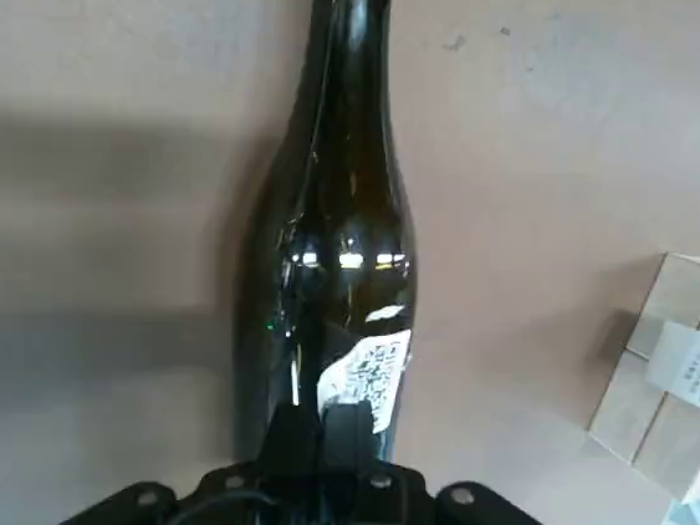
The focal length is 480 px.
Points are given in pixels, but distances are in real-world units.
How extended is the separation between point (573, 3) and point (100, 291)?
31.1 cm

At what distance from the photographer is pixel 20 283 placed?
0.680 ft

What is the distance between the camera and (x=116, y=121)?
204 millimetres

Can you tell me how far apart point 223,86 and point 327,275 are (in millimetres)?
102

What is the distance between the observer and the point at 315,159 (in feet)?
0.61

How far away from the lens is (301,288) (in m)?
0.19

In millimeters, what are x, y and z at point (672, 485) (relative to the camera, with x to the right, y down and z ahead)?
(282, 196, 409)

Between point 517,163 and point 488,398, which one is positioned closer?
point 517,163

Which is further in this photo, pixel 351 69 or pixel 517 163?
pixel 517 163

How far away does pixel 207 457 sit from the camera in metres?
0.28

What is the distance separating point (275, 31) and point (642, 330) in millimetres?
419

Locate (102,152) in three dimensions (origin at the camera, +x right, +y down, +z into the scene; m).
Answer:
(-0.105, -0.047, 0.205)

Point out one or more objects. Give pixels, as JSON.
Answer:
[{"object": "label", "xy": [371, 376]}]

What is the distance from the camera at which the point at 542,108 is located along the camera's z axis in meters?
0.31

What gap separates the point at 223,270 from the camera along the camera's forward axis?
24.8 centimetres

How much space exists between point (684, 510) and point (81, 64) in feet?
9.15

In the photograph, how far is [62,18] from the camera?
0.604ft

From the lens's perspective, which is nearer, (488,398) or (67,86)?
(67,86)
